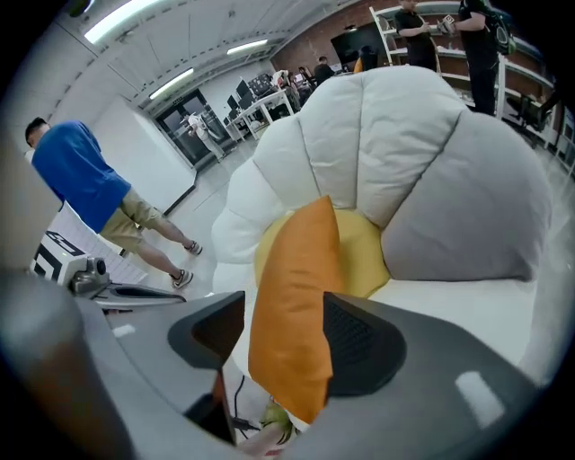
Figure out whether the spot at pixel <316, 123> or the spot at pixel <395, 178> is nearer the camera. spot at pixel <395, 178>
Which would the camera see as farther away: the spot at pixel <278, 282> or the spot at pixel <225, 239>? spot at pixel <225, 239>
Where along the depth axis is the spot at pixel <257, 225>, counting from the camera in centimetres? Leave out the unit. 47.0
Looking at this photo, what's the depth of the spot at pixel <234, 205> in centimetres? Leave out the unit. 48.1
What depth would a depth sensor at the camera report for the spot at pixel <235, 305> in centimetres? Leave out the unit. 7.3
